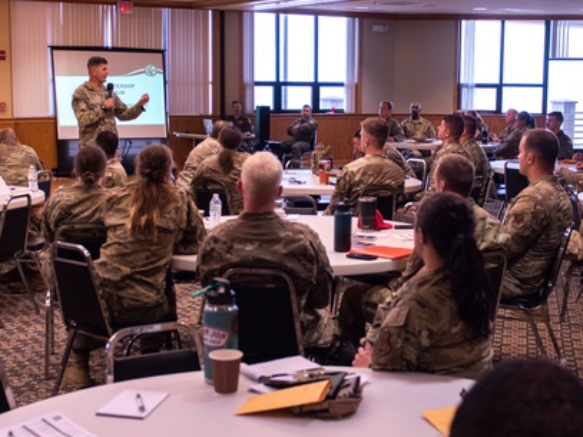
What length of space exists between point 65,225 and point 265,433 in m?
3.69

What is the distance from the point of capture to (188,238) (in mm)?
5246

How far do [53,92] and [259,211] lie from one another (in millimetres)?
12012

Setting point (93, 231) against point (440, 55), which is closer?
point (93, 231)

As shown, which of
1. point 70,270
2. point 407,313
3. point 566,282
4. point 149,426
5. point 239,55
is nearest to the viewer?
point 149,426

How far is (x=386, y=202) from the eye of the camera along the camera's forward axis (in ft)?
23.9

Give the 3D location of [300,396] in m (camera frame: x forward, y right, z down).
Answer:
(2.67, 0.02, 0.50)

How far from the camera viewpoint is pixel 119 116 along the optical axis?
10776 mm

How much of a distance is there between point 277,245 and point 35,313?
142 inches

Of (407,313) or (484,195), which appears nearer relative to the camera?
(407,313)

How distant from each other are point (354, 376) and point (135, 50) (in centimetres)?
1396

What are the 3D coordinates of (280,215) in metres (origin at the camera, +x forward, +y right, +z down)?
(4.46, -0.05, -0.01)

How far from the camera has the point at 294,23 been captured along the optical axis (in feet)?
60.3

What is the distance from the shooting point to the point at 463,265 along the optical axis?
3.07 metres

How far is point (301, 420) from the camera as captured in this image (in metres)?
2.64

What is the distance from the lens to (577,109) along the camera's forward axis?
19341mm

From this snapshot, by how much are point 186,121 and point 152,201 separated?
12.4 metres

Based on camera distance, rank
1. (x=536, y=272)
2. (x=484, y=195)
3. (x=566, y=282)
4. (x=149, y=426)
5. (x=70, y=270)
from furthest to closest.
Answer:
(x=484, y=195) > (x=566, y=282) > (x=536, y=272) > (x=70, y=270) > (x=149, y=426)

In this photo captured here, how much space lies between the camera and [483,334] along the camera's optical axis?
313cm

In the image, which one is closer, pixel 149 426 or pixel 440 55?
pixel 149 426

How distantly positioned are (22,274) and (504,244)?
14.3 ft

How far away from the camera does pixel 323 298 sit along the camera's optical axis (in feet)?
14.3

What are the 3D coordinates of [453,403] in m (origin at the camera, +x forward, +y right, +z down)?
(2.78, 0.47, 0.54)
